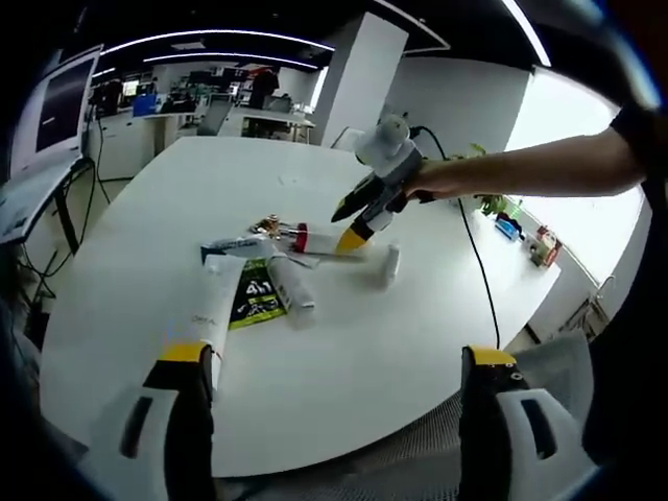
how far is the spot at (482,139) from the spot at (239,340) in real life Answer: Around 299.0 centimeters, point to point.
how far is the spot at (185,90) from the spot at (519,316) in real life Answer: Around 632.7 centimeters, point to point.
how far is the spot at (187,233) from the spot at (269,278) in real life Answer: Around 17.7 centimeters, point to point.
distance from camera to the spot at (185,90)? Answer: Maybe 318.8 centimeters.
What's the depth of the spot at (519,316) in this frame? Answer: The camera is 38.6 centimeters from the spot at (519,316).
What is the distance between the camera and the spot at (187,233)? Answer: Estimated at 30.9 centimeters.
